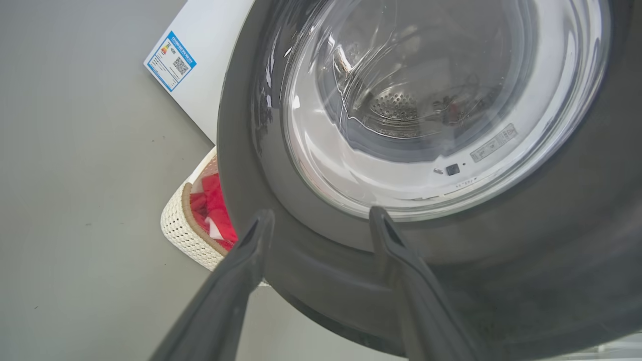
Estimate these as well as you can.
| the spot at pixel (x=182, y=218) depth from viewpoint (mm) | 418 |
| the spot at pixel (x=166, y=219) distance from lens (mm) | 448 |
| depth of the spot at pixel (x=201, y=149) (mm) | 591 |
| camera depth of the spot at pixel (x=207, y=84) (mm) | 513 |
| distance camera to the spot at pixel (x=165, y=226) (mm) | 449 |
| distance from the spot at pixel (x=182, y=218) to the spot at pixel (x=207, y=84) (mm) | 293 |
